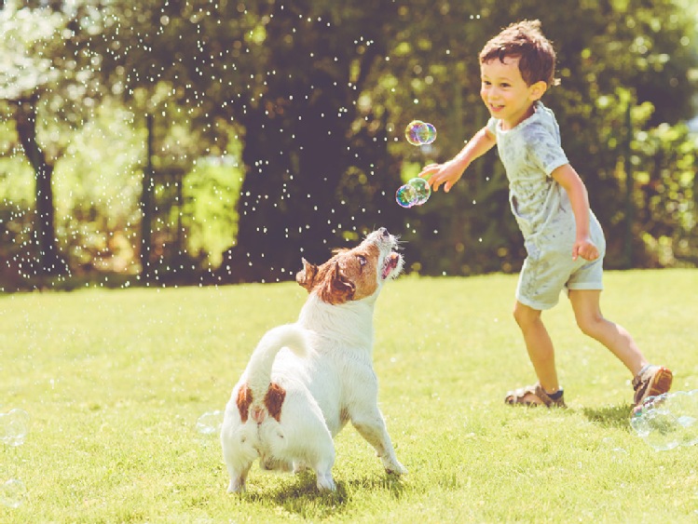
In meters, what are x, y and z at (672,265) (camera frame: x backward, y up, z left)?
(-15.52, -0.06, -5.59)

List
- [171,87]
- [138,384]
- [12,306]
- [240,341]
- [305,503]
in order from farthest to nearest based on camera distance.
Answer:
[171,87]
[12,306]
[240,341]
[138,384]
[305,503]

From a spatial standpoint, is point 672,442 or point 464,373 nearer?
point 672,442

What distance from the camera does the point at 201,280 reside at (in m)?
13.8

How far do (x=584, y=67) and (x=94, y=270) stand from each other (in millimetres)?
8971

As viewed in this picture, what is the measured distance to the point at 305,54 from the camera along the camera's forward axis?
13.6 meters

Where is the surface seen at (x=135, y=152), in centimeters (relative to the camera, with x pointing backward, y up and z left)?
(-1491, 182, 354)

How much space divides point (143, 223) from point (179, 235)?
62cm

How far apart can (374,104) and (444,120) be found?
48.0 inches

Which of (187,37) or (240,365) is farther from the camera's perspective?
(187,37)

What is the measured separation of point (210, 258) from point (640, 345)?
8178mm

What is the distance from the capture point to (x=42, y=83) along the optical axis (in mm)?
14117

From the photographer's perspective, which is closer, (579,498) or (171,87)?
(579,498)

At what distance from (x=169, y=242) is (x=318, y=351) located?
419 inches

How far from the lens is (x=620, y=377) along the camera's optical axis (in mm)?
6578

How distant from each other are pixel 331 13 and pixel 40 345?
7158 mm

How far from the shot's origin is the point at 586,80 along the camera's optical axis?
1522 cm

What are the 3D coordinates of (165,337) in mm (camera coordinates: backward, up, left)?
(-8547, -718, 1747)

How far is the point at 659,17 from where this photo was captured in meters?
16.5

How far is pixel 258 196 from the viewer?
13664 millimetres

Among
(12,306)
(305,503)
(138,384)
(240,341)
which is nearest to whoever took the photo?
(305,503)

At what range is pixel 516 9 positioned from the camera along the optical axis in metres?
14.1

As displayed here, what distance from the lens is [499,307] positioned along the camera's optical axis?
33.2 feet
